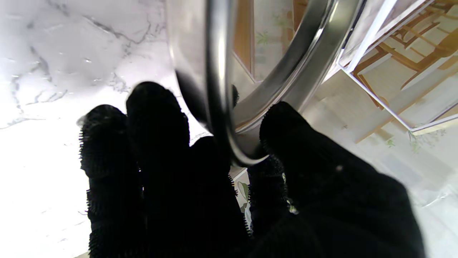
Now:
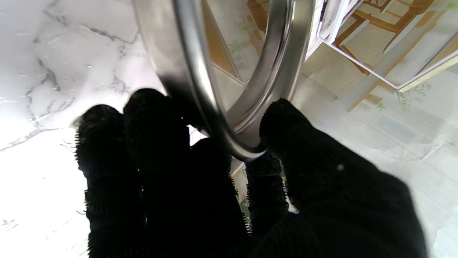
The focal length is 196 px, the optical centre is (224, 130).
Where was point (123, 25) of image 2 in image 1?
[131, 24]
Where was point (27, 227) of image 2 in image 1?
[0, 212]
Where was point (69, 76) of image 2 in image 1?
[64, 68]
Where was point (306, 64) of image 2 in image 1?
[321, 87]
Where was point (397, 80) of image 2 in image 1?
[411, 120]
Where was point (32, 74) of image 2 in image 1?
[22, 61]
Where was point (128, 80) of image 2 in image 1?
[130, 80]
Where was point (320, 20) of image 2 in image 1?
[342, 48]
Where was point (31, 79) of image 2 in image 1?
[20, 65]
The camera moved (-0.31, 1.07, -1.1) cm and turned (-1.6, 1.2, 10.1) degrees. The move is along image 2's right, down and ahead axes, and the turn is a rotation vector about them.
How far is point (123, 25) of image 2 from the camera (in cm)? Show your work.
In image 1: (131, 24)
Lens distortion: small
Without the rotation = (131, 24) rotated by (1.6, -1.2, -10.1) degrees = (106, 35)
Disparity in x = 106 - 123 = -17 px
Pixels from centre = 106 - 224 = -118 px
Depth = (focal length × move right - pixels from centre × move ahead) / disparity = (196 × (-0.31) - (-118) × (-1.1)) / (-17) = (-60.76 - 129.8) / (-17) = -190.56 / (-17) = 11.2 cm
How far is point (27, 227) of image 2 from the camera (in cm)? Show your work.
In image 1: (0, 212)
Lens distortion: too large to triangulate
Depth by eye ≈ 16.8 cm
